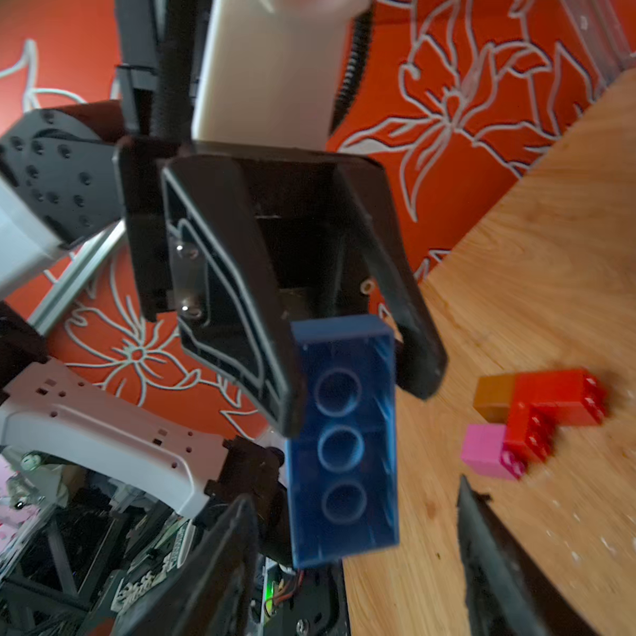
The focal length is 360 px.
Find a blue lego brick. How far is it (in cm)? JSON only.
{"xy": [341, 456], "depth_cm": 11.4}
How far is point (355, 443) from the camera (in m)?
0.115
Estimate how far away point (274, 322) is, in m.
0.097
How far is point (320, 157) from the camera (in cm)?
13.7
